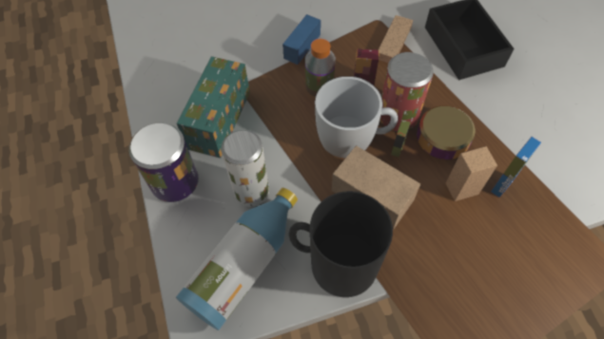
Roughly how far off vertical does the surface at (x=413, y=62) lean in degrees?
90 degrees
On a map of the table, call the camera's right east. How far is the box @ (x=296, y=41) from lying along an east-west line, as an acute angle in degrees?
60 degrees
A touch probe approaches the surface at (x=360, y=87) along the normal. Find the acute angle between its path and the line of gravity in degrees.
89 degrees
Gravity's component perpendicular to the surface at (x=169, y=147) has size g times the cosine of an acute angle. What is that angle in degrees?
0 degrees
